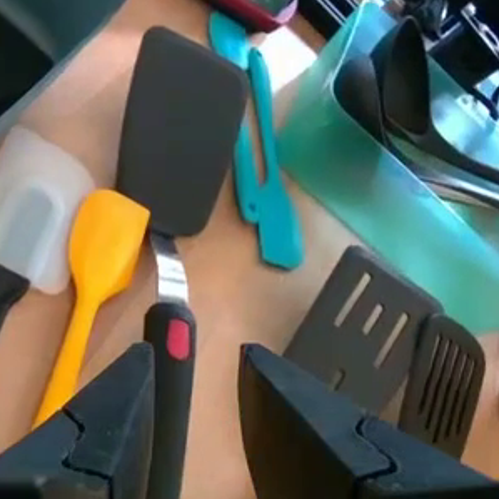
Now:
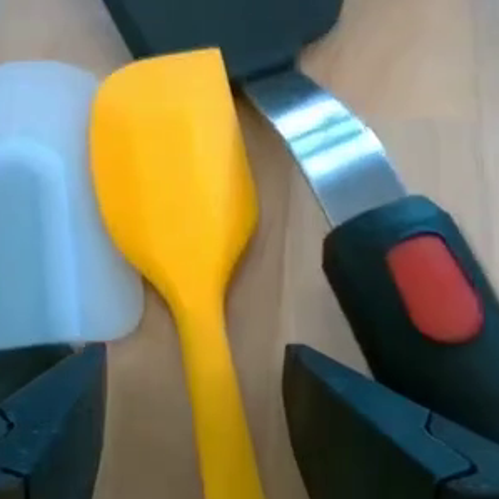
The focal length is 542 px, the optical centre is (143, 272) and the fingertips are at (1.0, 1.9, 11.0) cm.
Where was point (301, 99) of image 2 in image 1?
[169, 254]
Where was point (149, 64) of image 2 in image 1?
[119, 196]
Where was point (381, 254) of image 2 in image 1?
[168, 318]
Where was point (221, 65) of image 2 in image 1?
[146, 219]
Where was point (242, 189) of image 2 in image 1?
[128, 272]
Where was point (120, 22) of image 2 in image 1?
[119, 170]
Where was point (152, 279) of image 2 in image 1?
[75, 279]
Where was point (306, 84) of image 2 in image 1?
[174, 250]
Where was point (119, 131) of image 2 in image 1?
[94, 213]
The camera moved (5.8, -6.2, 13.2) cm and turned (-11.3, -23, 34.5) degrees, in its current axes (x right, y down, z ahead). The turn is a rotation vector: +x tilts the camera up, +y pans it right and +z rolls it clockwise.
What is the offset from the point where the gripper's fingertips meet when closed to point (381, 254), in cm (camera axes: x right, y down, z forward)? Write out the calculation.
In image 1: (168, 318)
Lens distortion: small
With the camera's turn undone = (168, 318) rotated by (11.3, 23, -34.5) degrees = (382, 120)
Disparity in y = 120 - 254 = -134 px
Pixels from centre = 120 - 272 = -152 px
Depth = (focal length * move down - pixels from centre * move ahead) / disparity = (542 * (-6.2) - (-152) * 13.2) / (-134) = (-3360.4 - (-2006.4)) / (-134) = -1354 / (-134) = 10.1 cm
Right of the camera = (x - centre x) * depth / focal length = (381 - 143) * 10.1 / 542 = 4.4 cm
Down from the camera = (y - centre y) * depth / focal length = (254 - 272) * 10.1 / 542 = -0.3 cm
Offset = (right, down, depth) - fingertips = (4.4, -0.3, 10.1) - (1.0, 1.9, 11.0) = (3.4, -2.2, -0.9) cm
Between the fingers? no
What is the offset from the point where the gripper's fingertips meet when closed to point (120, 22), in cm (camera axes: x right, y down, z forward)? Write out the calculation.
In image 1: (119, 170)
Lens distortion: small
With the camera's turn undone = (119, 170) rotated by (11.3, 23, -34.5) degrees = (241, 20)
Disparity in x = 241 - 120 = 121 px
Pixels from centre = 241 - 143 = 98 px
Depth = (focal length * move right - pixels from centre * move ahead) / disparity = (542 * 5.8 - 98 * 13.2) / 121 = (3143.6 - 1293.6) / 121 = 1850 / 121 = 15.3 cm
Right of the camera = (x - centre x) * depth / focal length = (120 - 143) * 15.3 / 542 = -0.6 cm
Down from the camera = (y - centre y) * depth / focal length = (22 - 272) * 15.3 / 542 = -7.1 cm
Offset = (right, down, depth) - fingertips = (-0.6, -7.1, 15.3) - (1.0, 1.9, 11.0) = (-1.6, -9.0, 4.3) cm
Between the fingers? no
